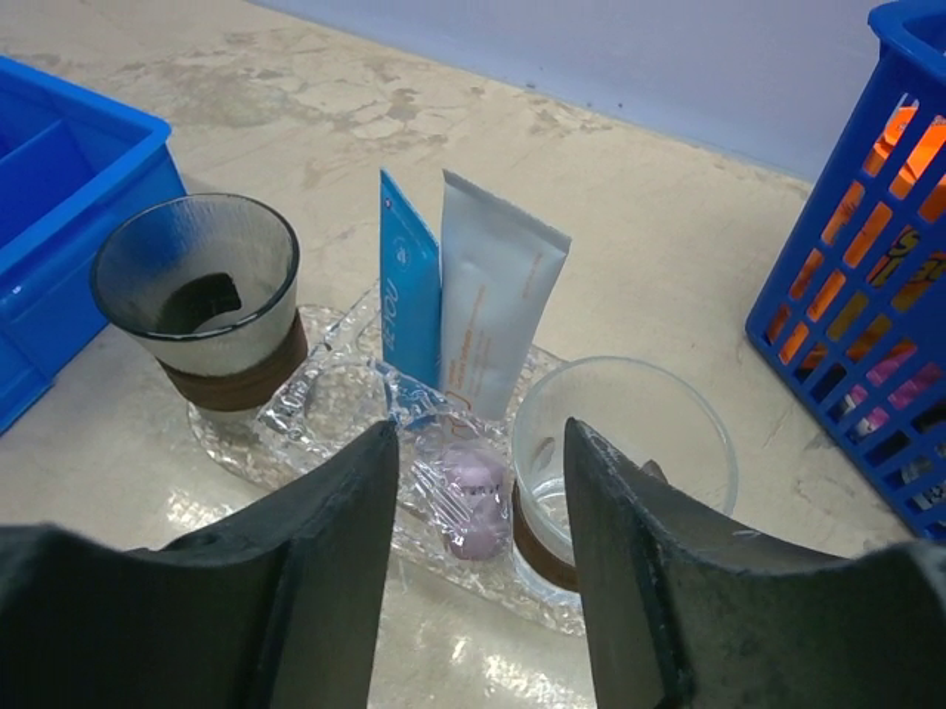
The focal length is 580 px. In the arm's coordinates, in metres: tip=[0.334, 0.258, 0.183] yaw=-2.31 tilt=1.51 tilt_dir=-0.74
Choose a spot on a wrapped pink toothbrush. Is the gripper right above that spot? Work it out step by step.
Wrapped pink toothbrush: at (476, 488)
Where the gripper would land: (458, 601)
Offset right in the picture ≈ 0.005 m
Offset up in the picture ≈ 0.025 m
Picture right, in the arm's axes = (cos(yaw), sin(yaw)) = (cos(-2.31), sin(-2.31)) = (-0.674, -0.739)
Picture up, in the arm's axes = (-sin(yaw), cos(yaw)) = (0.739, -0.674)
Move = offset right × picture right + offset up × picture up = 0.005 × (-0.674, -0.739) + 0.025 × (0.739, -0.674) = (0.015, -0.021) m
New position = tip + move = (0.334, 0.258) + (0.015, -0.021) = (0.349, 0.237) m
Distance to move = √(0.015² + (-0.021)²) = 0.026 m
Lined up (within 0.02 m)? 0.026 ≥ 0.02, so no
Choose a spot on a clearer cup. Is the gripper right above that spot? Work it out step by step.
Clearer cup: at (628, 436)
Where the gripper would land: (458, 601)
Offset right in the picture ≈ 0.072 m
Offset up in the picture ≈ 0.053 m
Picture right, in the arm's axes = (cos(yaw), sin(yaw)) = (cos(-2.31), sin(-2.31)) = (-0.674, -0.739)
Picture up, in the arm's axes = (-sin(yaw), cos(yaw)) = (0.739, -0.674)
Move = offset right × picture right + offset up × picture up = 0.072 × (-0.674, -0.739) + 0.053 × (0.739, -0.674) = (-0.009, -0.089) m
New position = tip + move = (0.334, 0.258) + (-0.009, -0.089) = (0.325, 0.169) m
Distance to move = √((-0.009)² + (-0.089)²) = 0.089 m
Lined up (within 0.02 m)? 0.089 ≥ 0.02, so no
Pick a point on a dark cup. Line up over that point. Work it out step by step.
Dark cup: at (200, 288)
Where the gripper would land: (458, 601)
Offset right in the picture ≈ -0.136 m
Offset up in the picture ≈ 0.129 m
Picture right, in the arm's axes = (cos(yaw), sin(yaw)) = (cos(-2.31), sin(-2.31)) = (-0.674, -0.739)
Picture up, in the arm's axes = (-sin(yaw), cos(yaw)) = (0.739, -0.674)
Move = offset right × picture right + offset up × picture up = -0.136 × (-0.674, -0.739) + 0.129 × (0.739, -0.674) = (0.187, 0.014) m
New position = tip + move = (0.334, 0.258) + (0.187, 0.014) = (0.521, 0.272) m
Distance to move = √(0.187² + 0.014²) = 0.188 m
Already lined up (within 0.02 m)? 0.188 ≥ 0.02, so no
